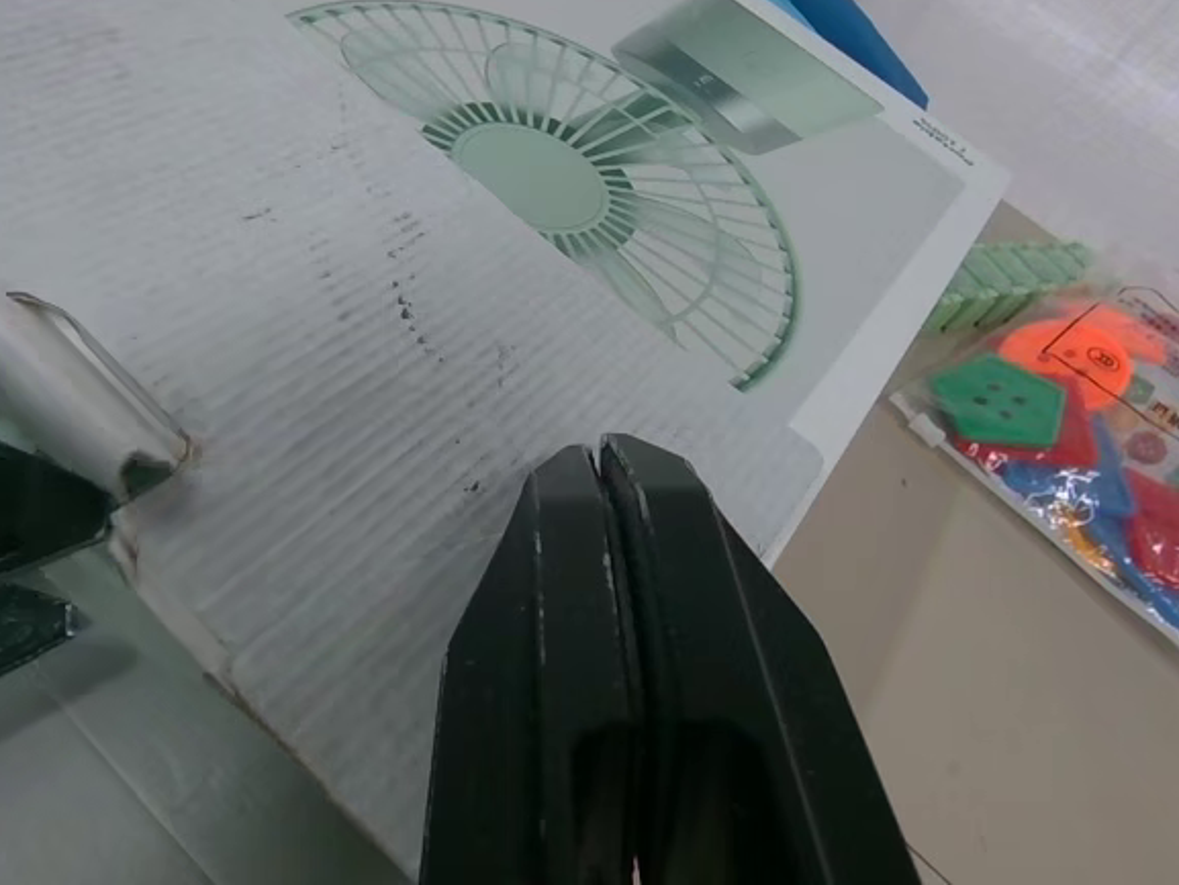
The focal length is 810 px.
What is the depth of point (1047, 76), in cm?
50.4
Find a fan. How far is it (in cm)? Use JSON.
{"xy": [573, 140], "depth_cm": 16.3}
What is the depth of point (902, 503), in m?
0.252
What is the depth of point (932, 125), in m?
0.211
